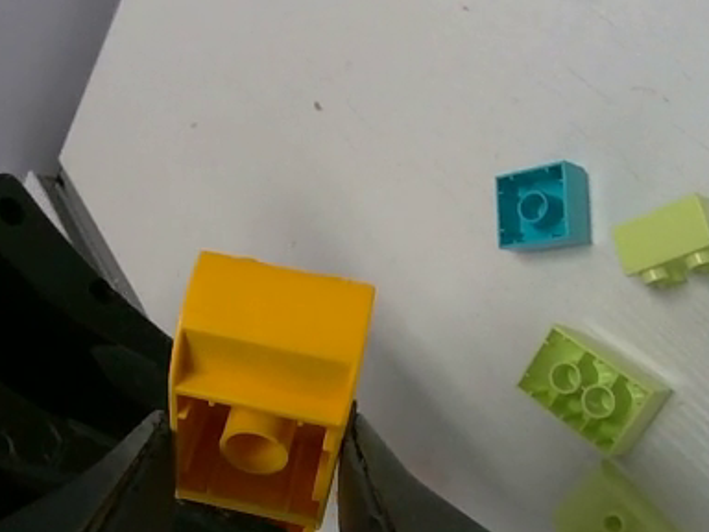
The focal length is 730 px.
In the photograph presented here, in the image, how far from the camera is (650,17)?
30.9 centimetres

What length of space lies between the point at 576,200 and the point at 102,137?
425 mm

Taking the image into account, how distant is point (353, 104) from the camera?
0.412 meters

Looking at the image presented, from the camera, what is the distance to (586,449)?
30.9 centimetres

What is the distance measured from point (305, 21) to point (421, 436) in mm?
251

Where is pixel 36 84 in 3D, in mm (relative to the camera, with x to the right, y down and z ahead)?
(-280, -160, 631)

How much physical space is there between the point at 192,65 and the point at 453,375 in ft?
0.983

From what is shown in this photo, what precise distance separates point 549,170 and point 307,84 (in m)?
0.182

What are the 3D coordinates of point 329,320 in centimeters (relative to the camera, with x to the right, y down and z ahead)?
(-0.4, 1.0, 12.6)

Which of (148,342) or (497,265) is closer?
(148,342)

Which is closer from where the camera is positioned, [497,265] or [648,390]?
[648,390]

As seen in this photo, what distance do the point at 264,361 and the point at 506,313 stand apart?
23.0cm

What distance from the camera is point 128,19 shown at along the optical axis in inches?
22.87

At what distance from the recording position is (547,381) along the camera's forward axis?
30.2 cm

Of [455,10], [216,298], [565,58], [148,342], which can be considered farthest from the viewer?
[455,10]

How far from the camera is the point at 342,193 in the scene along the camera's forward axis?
1.354ft

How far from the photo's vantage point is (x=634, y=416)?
27.5 cm

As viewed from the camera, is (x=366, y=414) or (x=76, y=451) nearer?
(x=76, y=451)

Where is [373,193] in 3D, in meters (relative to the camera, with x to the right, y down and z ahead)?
(0.010, -0.038, 0.398)

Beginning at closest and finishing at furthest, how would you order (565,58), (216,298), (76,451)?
(216,298), (76,451), (565,58)

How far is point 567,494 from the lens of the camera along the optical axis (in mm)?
310

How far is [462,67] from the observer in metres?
0.367

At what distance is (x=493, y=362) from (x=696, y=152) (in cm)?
12.0
